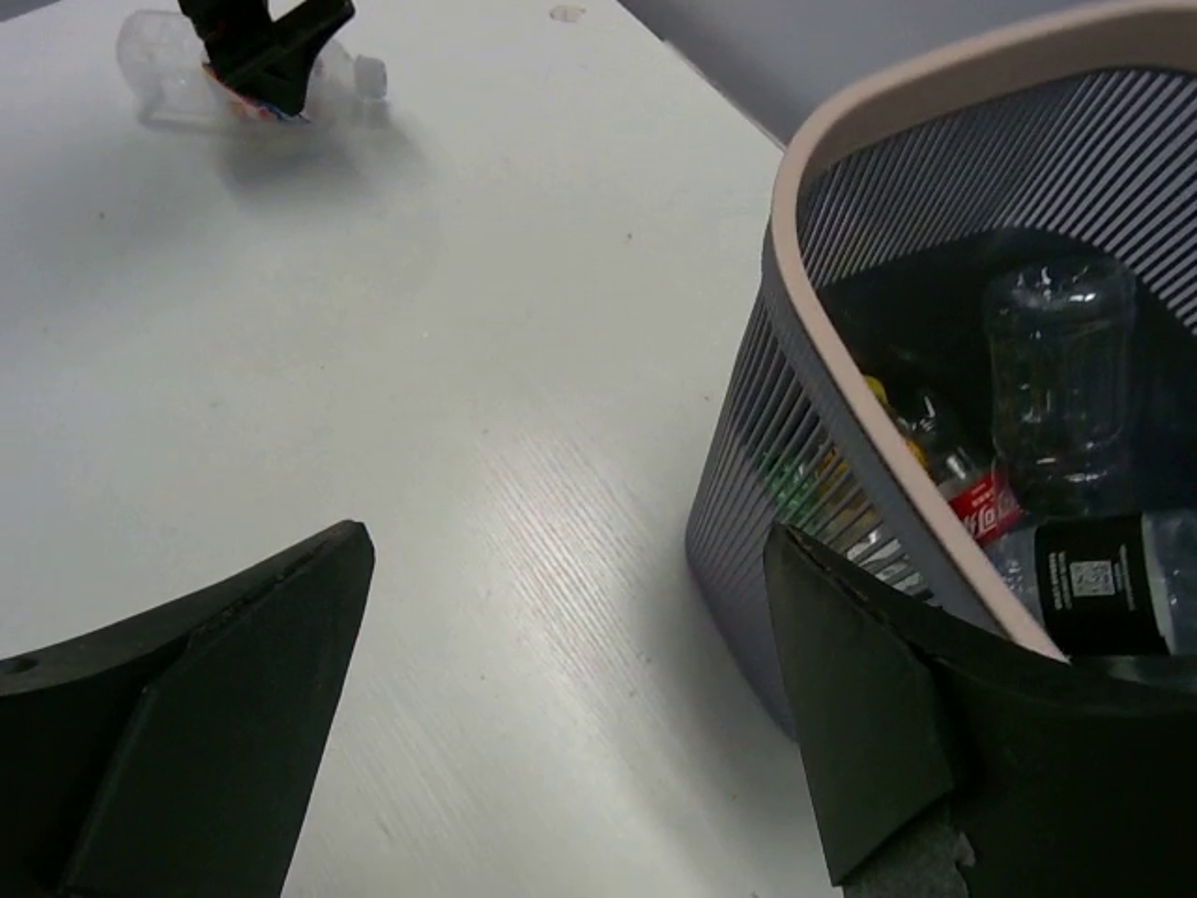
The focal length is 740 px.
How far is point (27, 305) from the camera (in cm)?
52.7
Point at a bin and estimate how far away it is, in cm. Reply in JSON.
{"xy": [1037, 139], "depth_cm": 29.4}
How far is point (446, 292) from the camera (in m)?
0.550
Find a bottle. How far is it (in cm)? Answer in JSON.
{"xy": [1108, 584], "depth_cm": 31.2}
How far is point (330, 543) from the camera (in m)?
0.131
